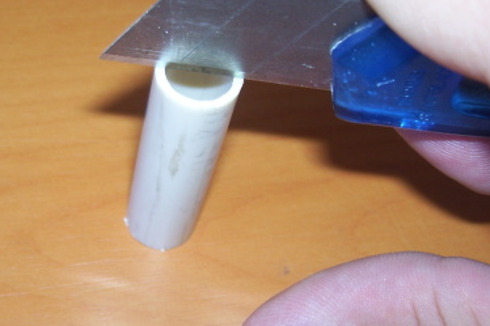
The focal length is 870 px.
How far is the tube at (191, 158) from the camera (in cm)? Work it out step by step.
Opposite edges: (199, 72), (163, 251)
Real span ~ 2.9 cm
Span in pixels = sqrt((199 - 163)**2 + (251 - 72)**2) = 183 px
Depth = focal length * real span / span in pixels = 870 * 2.9 / 183 = 13.8 cm
